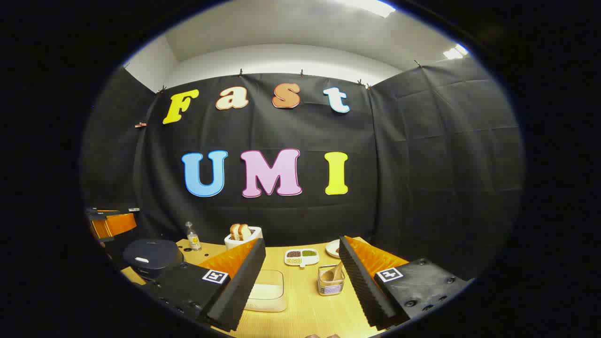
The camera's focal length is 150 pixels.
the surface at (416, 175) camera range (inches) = 32.6
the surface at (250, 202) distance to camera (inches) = 32.9
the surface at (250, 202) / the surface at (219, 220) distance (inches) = 9.5
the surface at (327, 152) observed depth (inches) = 39.6
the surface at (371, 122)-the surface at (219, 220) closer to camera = surface at (219, 220)
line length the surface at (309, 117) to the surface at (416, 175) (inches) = 35.2
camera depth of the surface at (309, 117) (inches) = 39.5
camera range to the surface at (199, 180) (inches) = 29.6
